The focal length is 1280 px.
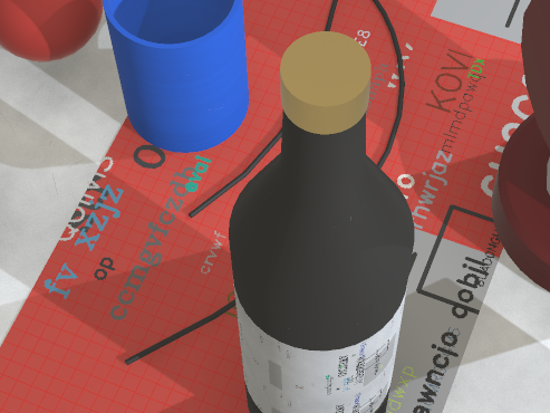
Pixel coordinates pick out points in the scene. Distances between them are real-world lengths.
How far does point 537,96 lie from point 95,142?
27.1 cm

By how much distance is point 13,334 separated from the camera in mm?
706

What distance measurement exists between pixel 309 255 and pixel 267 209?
24mm

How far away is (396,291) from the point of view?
1.708ft

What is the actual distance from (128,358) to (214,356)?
0.153 ft

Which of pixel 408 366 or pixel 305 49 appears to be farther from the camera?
pixel 408 366

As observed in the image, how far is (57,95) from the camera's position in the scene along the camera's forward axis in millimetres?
782

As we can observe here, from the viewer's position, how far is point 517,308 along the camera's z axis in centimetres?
70.8

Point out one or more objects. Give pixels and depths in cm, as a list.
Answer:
- mug (185, 76): 69.2 cm
- bottle (320, 261): 48.8 cm

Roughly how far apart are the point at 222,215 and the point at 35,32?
153 millimetres

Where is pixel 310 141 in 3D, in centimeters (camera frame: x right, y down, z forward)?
(1.2, -2.2, 43.7)

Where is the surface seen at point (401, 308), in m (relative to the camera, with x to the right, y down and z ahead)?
(0.054, 0.044, 0.553)

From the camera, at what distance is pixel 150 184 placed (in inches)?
29.53

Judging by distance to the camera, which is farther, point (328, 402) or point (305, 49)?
point (328, 402)

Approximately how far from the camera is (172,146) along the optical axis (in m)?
0.76

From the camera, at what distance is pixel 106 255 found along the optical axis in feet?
2.39

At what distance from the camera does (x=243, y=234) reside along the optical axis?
1.667 ft
